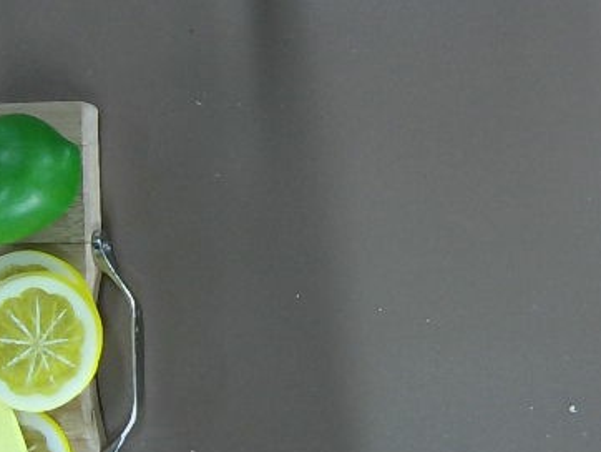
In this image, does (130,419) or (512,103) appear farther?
(130,419)

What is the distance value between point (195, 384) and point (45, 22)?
0.187m

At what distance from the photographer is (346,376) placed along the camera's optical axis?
0.361m

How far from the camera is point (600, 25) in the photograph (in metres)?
0.336

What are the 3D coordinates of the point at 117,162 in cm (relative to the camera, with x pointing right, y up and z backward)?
(-8.7, 3.1, -37.2)

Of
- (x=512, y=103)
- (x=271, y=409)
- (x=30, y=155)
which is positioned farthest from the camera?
(x=271, y=409)

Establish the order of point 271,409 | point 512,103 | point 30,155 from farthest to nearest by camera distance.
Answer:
point 271,409
point 512,103
point 30,155

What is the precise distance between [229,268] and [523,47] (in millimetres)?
171

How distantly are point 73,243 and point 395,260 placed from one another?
5.80 inches

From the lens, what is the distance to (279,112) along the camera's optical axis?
360mm

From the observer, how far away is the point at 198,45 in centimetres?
36.4

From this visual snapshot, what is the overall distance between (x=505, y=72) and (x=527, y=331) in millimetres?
119

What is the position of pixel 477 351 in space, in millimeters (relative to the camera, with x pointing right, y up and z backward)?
(81, -58, -351)

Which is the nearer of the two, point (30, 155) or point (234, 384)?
point (30, 155)

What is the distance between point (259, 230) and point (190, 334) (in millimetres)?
60

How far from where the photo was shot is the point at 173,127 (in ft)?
1.205

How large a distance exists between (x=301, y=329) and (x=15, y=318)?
0.125 m

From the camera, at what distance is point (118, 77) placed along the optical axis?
0.370 m

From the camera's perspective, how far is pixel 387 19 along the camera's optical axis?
35.0 cm

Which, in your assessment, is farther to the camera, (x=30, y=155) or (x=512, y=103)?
(x=512, y=103)

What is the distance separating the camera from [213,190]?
0.366 metres

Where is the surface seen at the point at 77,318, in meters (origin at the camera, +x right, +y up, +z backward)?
(-0.096, -0.040, -0.344)

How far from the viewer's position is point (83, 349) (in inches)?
13.55
